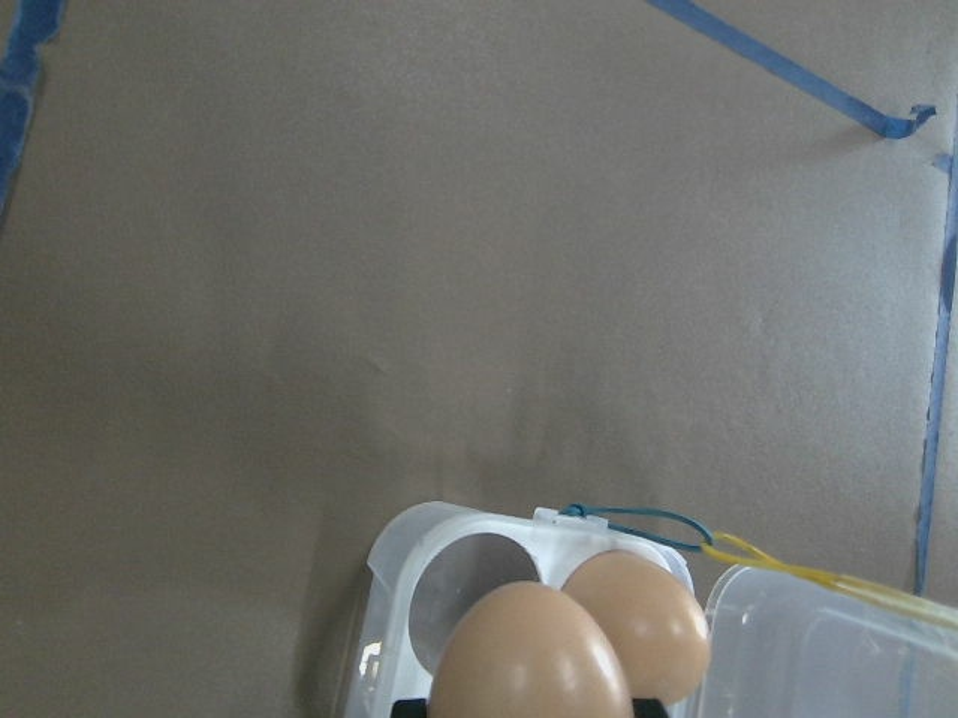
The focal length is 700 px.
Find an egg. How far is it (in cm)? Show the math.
Location: (527, 654)
Opposite edges: (445, 649), (612, 649)
Apparent span = 612 - 445 = 167 px
Actual span: about 3.8 cm
Distance from the camera = focal length * actual span / apparent span = 700 * 3.8 / 167 = 15.9 cm
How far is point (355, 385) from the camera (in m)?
0.214
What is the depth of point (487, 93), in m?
0.237
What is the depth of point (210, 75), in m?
0.197
